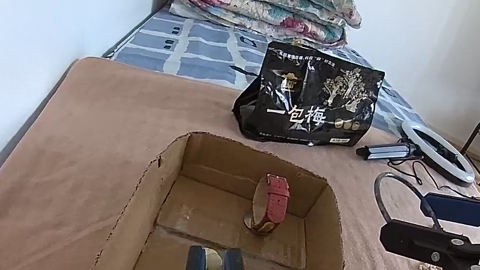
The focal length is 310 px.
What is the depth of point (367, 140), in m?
0.56
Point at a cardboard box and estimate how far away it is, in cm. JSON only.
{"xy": [193, 196], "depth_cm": 32.3}
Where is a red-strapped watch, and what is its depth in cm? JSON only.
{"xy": [270, 200], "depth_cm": 27.1}
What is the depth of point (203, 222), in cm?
29.8
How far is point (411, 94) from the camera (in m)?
1.65
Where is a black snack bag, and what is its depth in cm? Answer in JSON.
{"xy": [309, 95], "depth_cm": 43.2}
